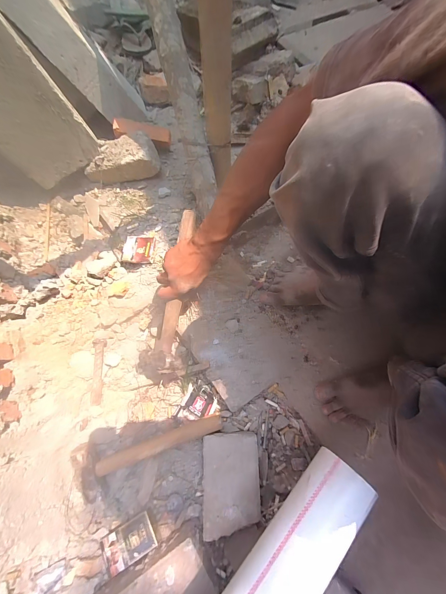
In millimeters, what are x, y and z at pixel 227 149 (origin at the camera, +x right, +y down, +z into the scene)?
(11, -342, 581)

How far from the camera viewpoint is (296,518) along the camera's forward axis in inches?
13.36

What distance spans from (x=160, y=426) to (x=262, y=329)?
304 millimetres

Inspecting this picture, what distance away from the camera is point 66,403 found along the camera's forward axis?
1.788 ft

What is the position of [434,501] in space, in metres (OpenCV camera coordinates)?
(0.138, 0.134, 0.164)

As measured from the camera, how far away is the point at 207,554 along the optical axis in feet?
1.535

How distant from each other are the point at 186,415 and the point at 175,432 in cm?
4.8

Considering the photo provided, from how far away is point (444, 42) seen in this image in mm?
159

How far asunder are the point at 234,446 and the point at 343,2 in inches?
64.67

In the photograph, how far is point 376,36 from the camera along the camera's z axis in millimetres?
206

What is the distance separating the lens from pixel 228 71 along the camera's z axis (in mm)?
438

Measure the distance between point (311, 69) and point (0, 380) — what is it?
124.5cm

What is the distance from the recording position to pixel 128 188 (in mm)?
755

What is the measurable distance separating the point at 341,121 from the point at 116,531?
68.5 cm

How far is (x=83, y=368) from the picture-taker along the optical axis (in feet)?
1.900

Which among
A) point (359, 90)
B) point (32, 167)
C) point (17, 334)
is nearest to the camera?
point (359, 90)

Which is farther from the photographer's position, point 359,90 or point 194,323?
point 194,323

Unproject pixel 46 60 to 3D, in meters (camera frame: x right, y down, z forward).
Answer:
(-0.439, -0.592, 0.640)

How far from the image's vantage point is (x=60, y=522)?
0.452 metres

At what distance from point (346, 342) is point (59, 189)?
3.096 feet

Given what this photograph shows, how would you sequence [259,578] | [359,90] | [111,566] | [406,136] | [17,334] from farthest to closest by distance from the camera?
[17,334] > [111,566] > [259,578] > [359,90] > [406,136]

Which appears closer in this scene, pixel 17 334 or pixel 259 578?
pixel 259 578

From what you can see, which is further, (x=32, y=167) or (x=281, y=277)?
(x=32, y=167)
